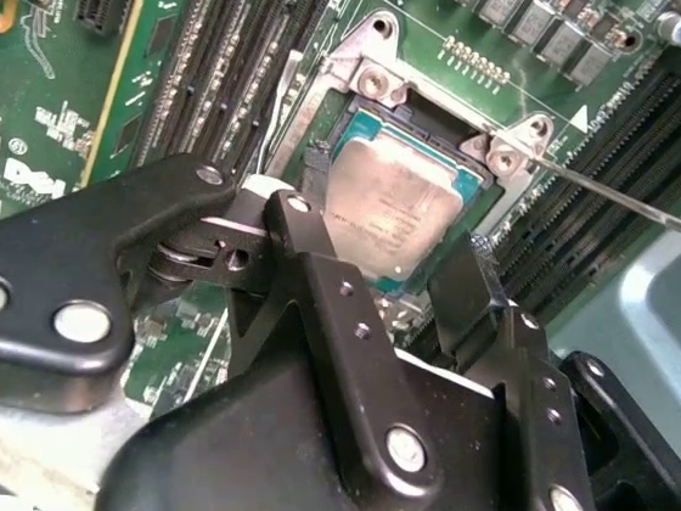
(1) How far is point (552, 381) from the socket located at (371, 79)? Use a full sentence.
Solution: The direct distance between point (552, 381) and the socket located at (371, 79) works out to 9.1 cm.
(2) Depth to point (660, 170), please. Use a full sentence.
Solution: From the lens, point (660, 170) is about 14.7 cm away.
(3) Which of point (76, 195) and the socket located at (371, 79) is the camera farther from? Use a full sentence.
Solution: Between point (76, 195) and the socket located at (371, 79), the greater distance from the camera belongs to the socket located at (371, 79).
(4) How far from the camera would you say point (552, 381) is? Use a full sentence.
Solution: Along the camera's viewing axis, point (552, 381) is 9.3 cm out.
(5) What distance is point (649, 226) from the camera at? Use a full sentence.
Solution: The distance between the camera and point (649, 226) comes out to 16.0 cm.
